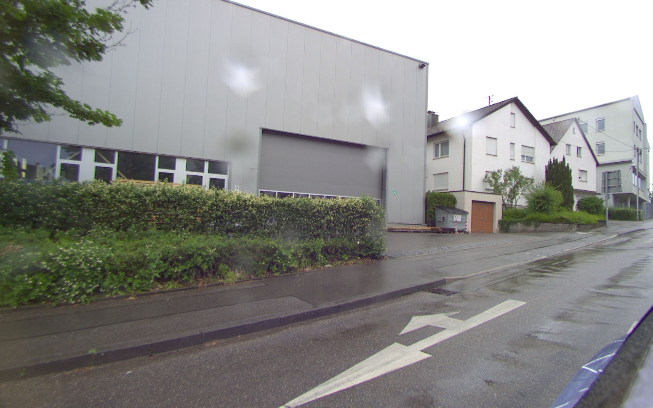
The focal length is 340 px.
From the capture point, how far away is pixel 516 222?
75.8 feet

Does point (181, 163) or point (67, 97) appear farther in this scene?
point (181, 163)

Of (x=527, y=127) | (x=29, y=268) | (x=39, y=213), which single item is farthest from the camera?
(x=527, y=127)

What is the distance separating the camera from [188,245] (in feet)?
19.4

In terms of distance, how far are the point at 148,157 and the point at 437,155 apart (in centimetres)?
2383

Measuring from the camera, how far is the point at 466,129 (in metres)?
27.2

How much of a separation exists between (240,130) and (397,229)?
10.2 m

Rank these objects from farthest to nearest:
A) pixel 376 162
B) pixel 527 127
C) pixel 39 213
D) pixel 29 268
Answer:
1. pixel 527 127
2. pixel 376 162
3. pixel 39 213
4. pixel 29 268

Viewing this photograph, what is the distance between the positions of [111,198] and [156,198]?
829 mm

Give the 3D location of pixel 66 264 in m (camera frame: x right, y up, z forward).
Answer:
(-3.70, -0.89, 4.89)

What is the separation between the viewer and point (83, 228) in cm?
686

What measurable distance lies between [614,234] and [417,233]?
11461 mm

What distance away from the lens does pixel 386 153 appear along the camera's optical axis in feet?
68.9

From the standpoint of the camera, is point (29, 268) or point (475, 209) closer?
point (29, 268)

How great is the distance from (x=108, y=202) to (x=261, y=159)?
37.8ft

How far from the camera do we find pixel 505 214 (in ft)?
80.6

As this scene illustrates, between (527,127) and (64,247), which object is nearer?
(64,247)

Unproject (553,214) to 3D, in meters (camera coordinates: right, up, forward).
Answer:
(14.85, -0.87, 21.71)

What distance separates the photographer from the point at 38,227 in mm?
6126

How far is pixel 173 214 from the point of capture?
709cm

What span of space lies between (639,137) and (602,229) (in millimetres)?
38284

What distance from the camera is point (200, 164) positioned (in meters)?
16.3

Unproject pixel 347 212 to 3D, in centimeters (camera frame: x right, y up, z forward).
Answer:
(63, -30, 853)
